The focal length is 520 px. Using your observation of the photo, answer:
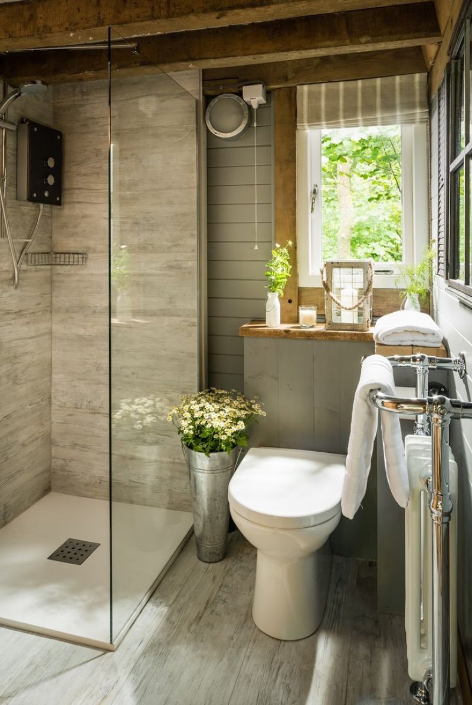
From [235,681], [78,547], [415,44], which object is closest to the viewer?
[235,681]

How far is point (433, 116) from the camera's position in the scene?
2273mm

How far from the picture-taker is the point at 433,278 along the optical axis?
237 cm

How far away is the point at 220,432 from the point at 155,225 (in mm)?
919

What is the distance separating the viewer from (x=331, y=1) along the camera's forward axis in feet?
6.04

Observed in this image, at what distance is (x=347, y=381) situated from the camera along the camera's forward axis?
94.0 inches

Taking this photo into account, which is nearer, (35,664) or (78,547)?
(35,664)

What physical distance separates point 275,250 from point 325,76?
0.85 m

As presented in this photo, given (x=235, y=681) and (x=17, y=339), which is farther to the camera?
(x=17, y=339)

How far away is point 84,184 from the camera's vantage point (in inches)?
109

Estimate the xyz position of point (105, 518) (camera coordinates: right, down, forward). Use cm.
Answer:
(-70, 89, 280)

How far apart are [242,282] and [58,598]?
1653 mm

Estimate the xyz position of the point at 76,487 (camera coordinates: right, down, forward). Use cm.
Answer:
(-92, 78, 300)

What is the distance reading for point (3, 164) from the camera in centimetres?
249

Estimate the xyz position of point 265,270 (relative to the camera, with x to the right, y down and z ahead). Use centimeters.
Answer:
(15, -42, 265)

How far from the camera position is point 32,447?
113 inches

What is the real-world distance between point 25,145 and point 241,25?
3.85ft

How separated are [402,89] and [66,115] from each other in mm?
1663

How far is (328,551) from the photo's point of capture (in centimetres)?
227

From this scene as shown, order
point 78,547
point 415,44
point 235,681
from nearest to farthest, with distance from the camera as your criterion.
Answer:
1. point 235,681
2. point 415,44
3. point 78,547

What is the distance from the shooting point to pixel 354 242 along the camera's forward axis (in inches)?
102

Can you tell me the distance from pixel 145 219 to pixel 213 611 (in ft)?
5.12
